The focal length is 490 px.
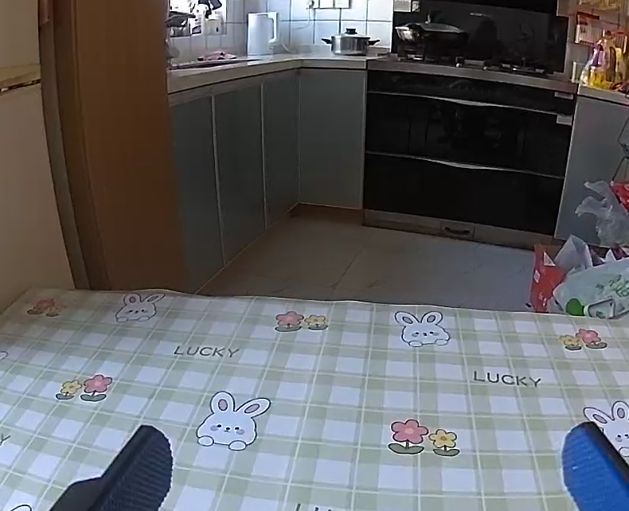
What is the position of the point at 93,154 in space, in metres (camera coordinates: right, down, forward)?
(-0.467, -0.218, 0.946)

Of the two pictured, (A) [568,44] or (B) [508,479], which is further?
(A) [568,44]

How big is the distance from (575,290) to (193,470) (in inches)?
49.49

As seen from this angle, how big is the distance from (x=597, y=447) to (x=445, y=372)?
21.51 inches

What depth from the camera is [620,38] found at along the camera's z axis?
186.3cm

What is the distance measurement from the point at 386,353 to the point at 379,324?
0.073 meters

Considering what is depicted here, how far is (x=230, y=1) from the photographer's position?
251.2cm

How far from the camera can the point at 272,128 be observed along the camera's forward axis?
1.982 metres

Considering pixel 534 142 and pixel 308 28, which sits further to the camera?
pixel 308 28

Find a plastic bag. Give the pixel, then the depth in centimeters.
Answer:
(627, 290), 115.6 centimeters

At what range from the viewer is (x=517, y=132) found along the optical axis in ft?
6.305

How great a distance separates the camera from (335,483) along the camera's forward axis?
454 millimetres

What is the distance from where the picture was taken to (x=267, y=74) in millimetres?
1833

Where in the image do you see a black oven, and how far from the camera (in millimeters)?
(468, 151), 2039 millimeters

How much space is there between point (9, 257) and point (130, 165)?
0.365 meters

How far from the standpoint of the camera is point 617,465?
0.081 m

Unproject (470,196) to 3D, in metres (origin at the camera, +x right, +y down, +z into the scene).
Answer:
(0.695, -0.271, 2.125)

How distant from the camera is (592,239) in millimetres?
1660

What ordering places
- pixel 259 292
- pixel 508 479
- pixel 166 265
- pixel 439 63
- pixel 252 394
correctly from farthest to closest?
pixel 439 63, pixel 259 292, pixel 166 265, pixel 252 394, pixel 508 479

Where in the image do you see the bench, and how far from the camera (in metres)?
(353, 446), 0.500 metres
